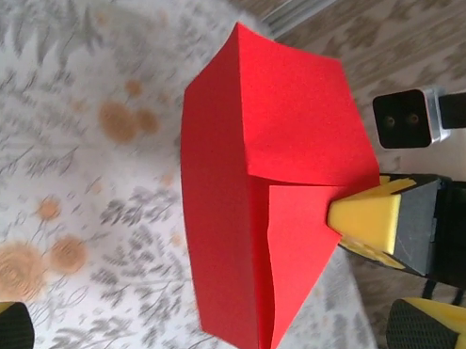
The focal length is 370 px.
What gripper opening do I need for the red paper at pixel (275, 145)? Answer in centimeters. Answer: 11.8 centimeters
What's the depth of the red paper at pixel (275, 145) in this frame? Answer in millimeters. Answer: 211 millimeters
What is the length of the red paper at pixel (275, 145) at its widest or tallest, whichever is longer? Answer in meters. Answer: 0.177 meters
